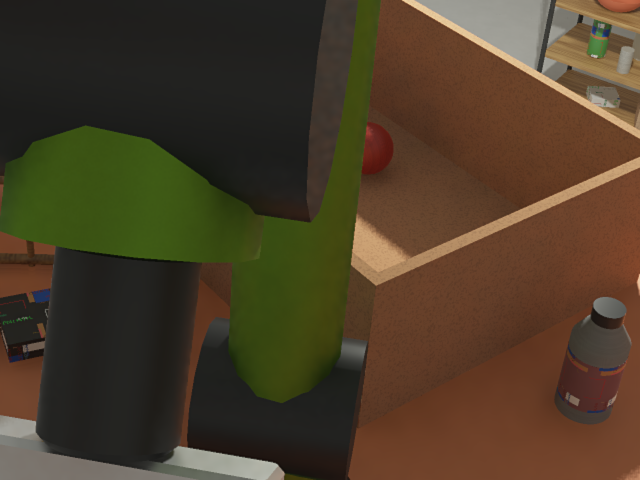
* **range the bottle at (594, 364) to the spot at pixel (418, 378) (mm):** 163
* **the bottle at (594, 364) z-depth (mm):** 1080
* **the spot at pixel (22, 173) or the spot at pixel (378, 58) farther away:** spot at pixel (378, 58)
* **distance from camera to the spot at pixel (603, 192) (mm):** 1158
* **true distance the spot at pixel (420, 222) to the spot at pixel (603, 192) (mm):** 264
